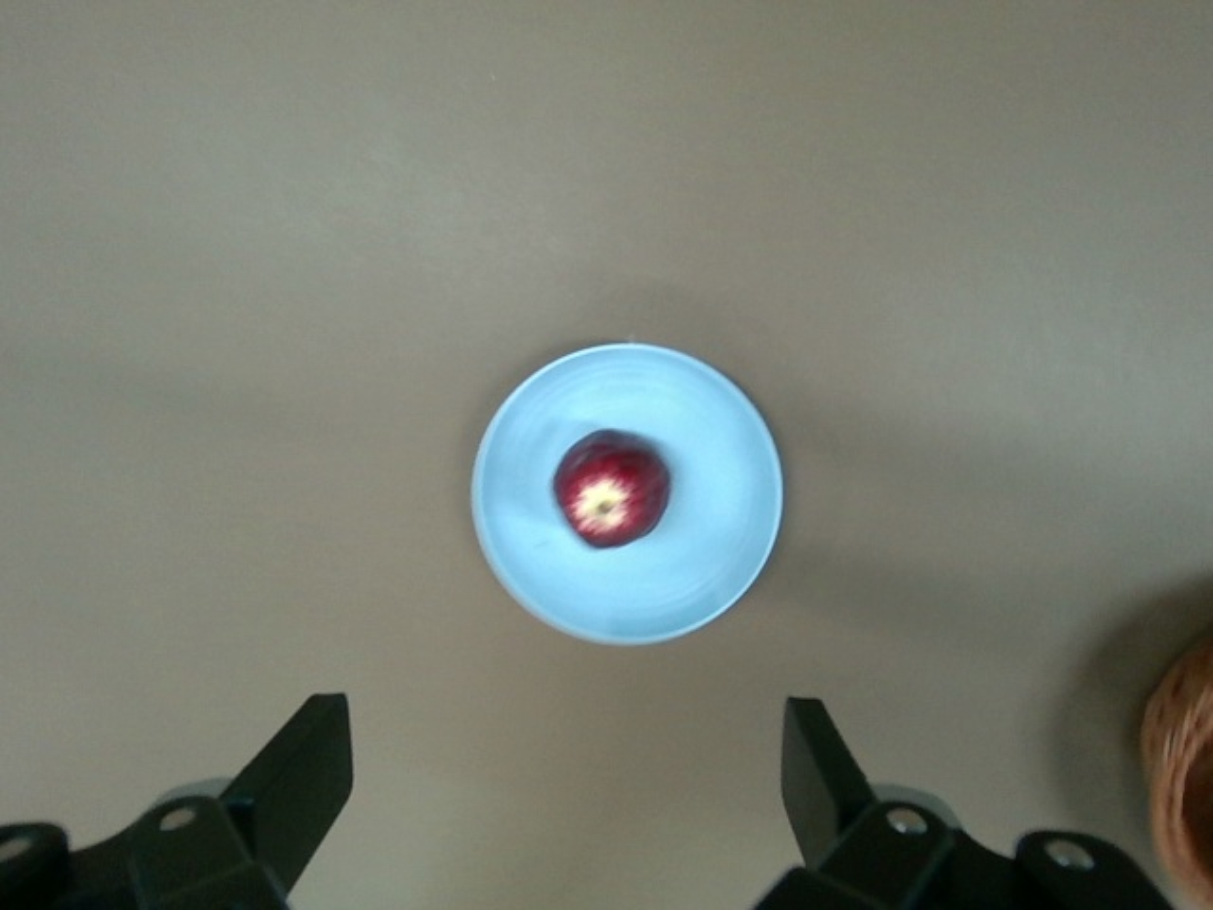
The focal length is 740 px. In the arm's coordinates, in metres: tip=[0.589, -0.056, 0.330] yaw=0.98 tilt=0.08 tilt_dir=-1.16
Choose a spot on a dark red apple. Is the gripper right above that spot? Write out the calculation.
Dark red apple: pixel (613, 478)
Going straight down, the gripper lands at: (614, 502)
Offset right in the picture ≈ -0.001 m
Offset up in the picture ≈ 0.014 m
Picture right, in the arm's axes = (cos(yaw), sin(yaw)) = (cos(0.98), sin(0.98)) = (0.557, 0.830)
Picture up, in the arm's axes = (-sin(yaw), cos(yaw)) = (-0.830, 0.557)
Move = offset right × picture right + offset up × picture up = -0.001 × (0.557, 0.830) + 0.014 × (-0.830, 0.557) = (-0.012, 0.007) m
Target = tip + move = (0.589, -0.056) + (-0.012, 0.007) = (0.577, -0.049) m
Length of the move = √((-0.012)² + 0.007²) = 0.014 m
Lined up (within 0.02 m)? 0.014 < 0.02, so yes
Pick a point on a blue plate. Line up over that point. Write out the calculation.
Blue plate: pixel (651, 588)
Going straight down, the gripper lands at: (614, 502)
Offset right in the picture ≈ 0.020 m
Offset up in the picture ≈ -0.076 m
Picture right, in the arm's axes = (cos(yaw), sin(yaw)) = (cos(0.98), sin(0.98)) = (0.557, 0.830)
Picture up, in the arm's axes = (-sin(yaw), cos(yaw)) = (-0.830, 0.557)
Move = offset right × picture right + offset up × picture up = 0.020 × (0.557, 0.830) + (-0.076) × (-0.830, 0.557) = (0.074, -0.026) m
Target = tip + move = (0.589, -0.056) + (0.074, -0.026) = (0.663, -0.082) m
Length of the move = √(0.074² + (-0.026)²) = 0.078 m
Already lined up (within 0.02 m)? 0.078 ≥ 0.02, so no
